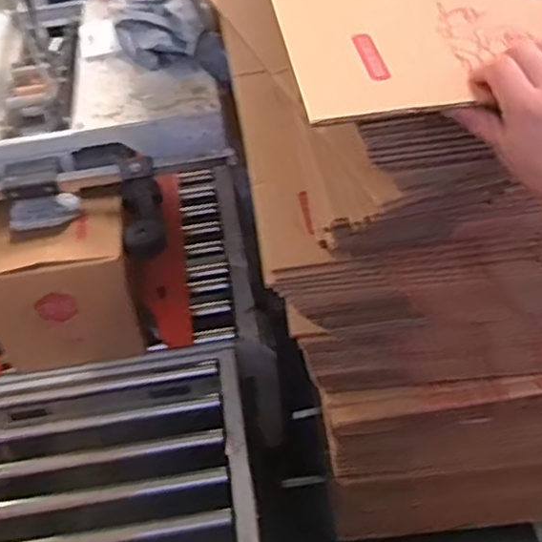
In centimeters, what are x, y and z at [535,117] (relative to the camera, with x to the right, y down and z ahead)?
(18.6, -10.7, 47.5)

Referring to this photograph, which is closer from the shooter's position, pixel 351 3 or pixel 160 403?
pixel 351 3

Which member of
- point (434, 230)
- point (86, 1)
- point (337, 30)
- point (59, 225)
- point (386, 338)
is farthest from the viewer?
point (86, 1)

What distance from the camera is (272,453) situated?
5.556ft

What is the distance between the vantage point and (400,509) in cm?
152.2

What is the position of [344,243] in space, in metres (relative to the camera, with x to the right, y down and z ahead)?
(0.080, -0.029, 0.725)

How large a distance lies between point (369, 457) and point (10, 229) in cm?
76.0

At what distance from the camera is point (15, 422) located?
1.391 meters

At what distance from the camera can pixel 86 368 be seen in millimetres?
1355

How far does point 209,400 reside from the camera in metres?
1.310

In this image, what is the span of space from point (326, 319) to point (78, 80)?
0.769m

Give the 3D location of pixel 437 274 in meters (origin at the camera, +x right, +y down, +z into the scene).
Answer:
(0.200, 0.004, 0.805)

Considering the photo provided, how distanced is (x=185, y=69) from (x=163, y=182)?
1.434ft

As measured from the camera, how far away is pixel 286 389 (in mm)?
1611

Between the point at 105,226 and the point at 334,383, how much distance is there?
522 millimetres

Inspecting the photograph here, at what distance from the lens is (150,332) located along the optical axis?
4.389ft

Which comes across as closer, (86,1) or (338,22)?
(338,22)

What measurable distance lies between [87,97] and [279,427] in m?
0.915

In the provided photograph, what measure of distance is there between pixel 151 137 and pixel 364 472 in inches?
27.87

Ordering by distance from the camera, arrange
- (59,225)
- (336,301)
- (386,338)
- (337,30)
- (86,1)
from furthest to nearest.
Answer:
(86,1) → (59,225) → (386,338) → (336,301) → (337,30)

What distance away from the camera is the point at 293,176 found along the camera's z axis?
3.026 feet

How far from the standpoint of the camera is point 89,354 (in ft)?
4.385

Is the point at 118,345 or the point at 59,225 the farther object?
the point at 118,345
